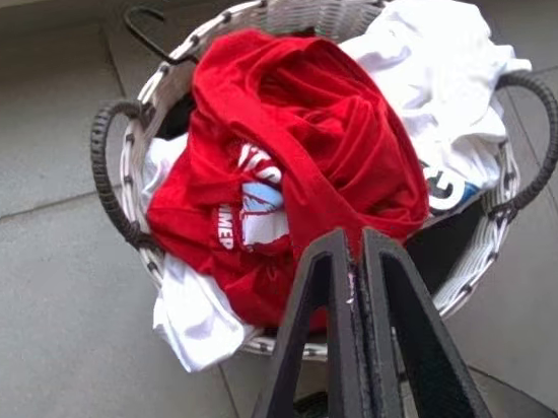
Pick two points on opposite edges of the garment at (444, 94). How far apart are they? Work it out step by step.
Real span ≈ 12.8 cm
Edge pixels: (400, 119), (514, 57)
Span in pixels = sqrt((514 - 400)^2 + (119 - 57)^2) = 130 px
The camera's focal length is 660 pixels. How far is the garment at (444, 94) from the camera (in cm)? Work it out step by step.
Depth = focal length * real span / span in pixels = 660 * 12.8 / 130 = 65.0 cm
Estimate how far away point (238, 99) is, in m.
0.543
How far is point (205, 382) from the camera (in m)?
0.924
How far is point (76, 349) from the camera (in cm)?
88.9
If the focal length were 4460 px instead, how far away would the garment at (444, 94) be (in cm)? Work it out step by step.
Depth = focal length * real span / span in pixels = 4460 * 12.8 / 130 = 439.1 cm
